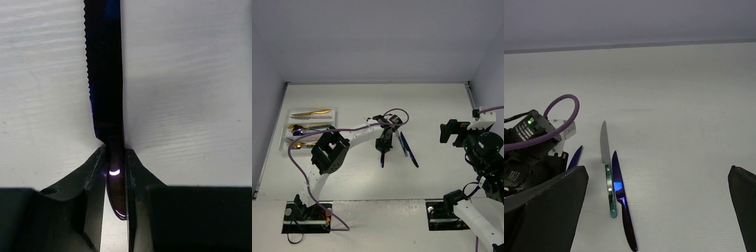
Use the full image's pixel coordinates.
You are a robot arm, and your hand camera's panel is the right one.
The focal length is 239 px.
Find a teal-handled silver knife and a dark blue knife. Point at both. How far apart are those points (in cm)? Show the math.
Teal-handled silver knife: at (608, 175), depth ≈ 50.4 cm
Dark blue knife: at (622, 205), depth ≈ 47.0 cm
Gap in the image plane ≈ 6.4 cm
Depth gap = 50.4 - 47.0 = 3.4 cm
Distance = √(gap in the image plane² + depth gap²) = √(6.4² + 3.4²) = 7.2 cm
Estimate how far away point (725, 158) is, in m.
0.499
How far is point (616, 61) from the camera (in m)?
0.676
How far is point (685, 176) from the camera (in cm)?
49.0
